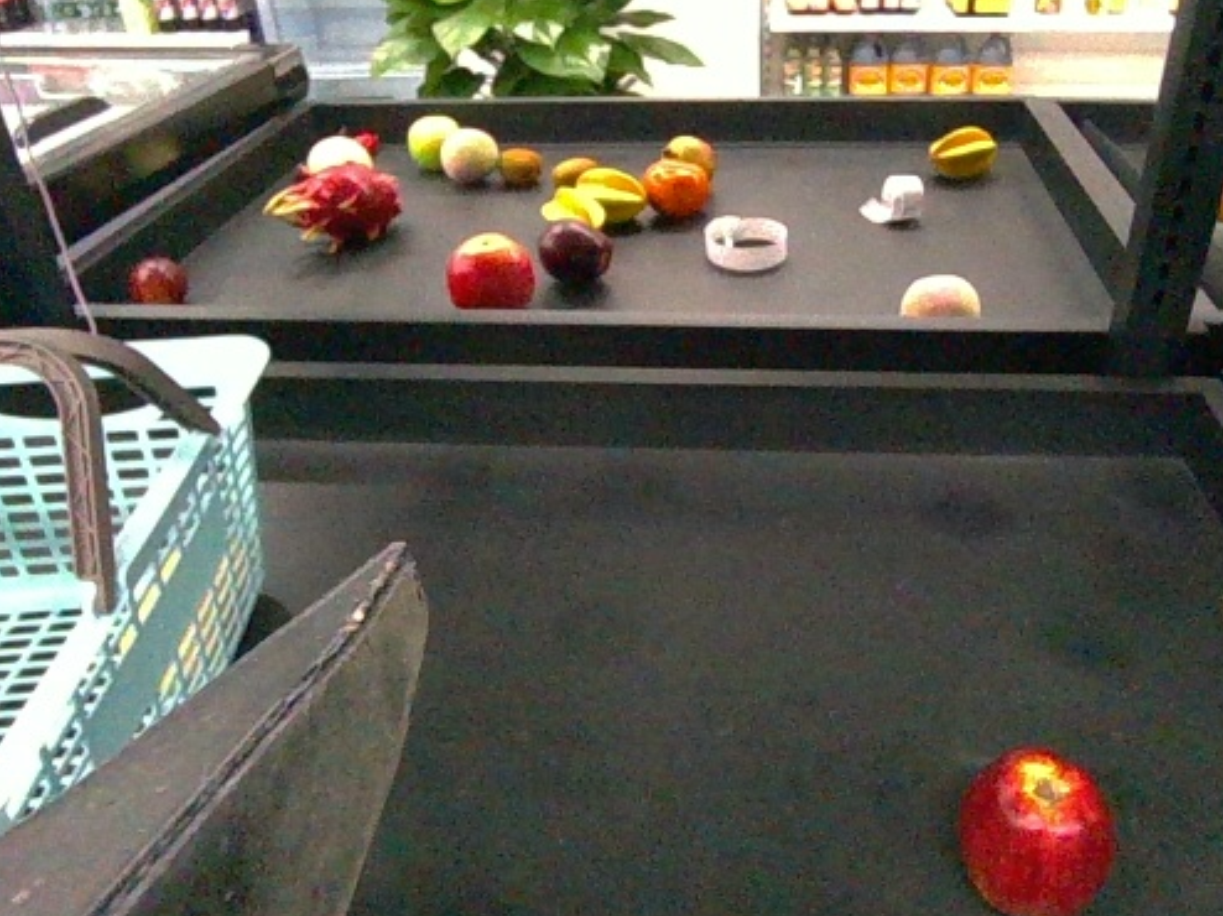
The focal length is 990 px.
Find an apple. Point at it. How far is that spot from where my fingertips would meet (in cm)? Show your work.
Where the fingertips would meet: at (801, 567), depth ≈ 10.0 cm
Apple: at (1038, 833), depth ≈ 48.2 cm
Ahead = object depth - fingertip depth = 48.2 - 10.0 = 38.2 cm
Right of the fingertips ≈ 14.7 cm
Down from the fingertips ≈ 21.7 cm
Distance = √(ahead² + right² + down²) = √(38.2² + 14.7² + 21.7²) = 46.3 cm
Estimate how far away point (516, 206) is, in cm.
133.5
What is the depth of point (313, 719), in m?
0.077
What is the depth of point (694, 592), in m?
0.712
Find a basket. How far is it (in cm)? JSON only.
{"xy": [80, 555], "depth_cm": 43.2}
